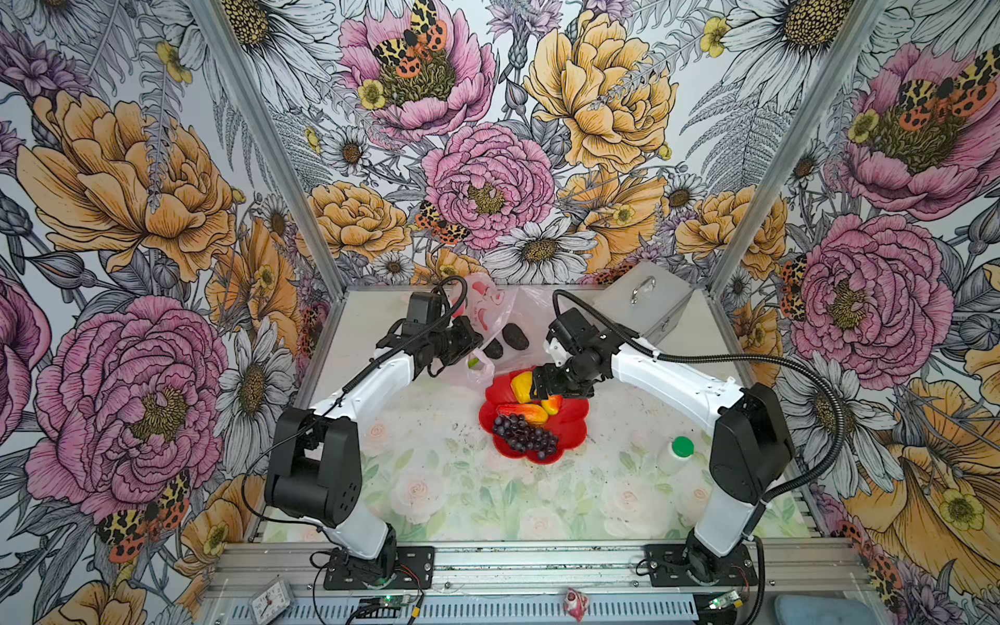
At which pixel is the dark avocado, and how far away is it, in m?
(512, 333), 1.085 m
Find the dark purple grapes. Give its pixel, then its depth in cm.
(520, 435), 87.3 cm
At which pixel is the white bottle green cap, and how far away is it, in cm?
(672, 460), 81.9 cm
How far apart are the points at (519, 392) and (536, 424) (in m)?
0.086
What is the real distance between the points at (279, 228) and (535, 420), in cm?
78.2
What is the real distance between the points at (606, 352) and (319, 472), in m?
0.421
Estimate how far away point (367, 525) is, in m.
0.604
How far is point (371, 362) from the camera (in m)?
0.579
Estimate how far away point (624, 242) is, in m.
1.166
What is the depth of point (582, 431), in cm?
88.6
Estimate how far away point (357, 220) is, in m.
1.107
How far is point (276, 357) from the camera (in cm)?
96.1
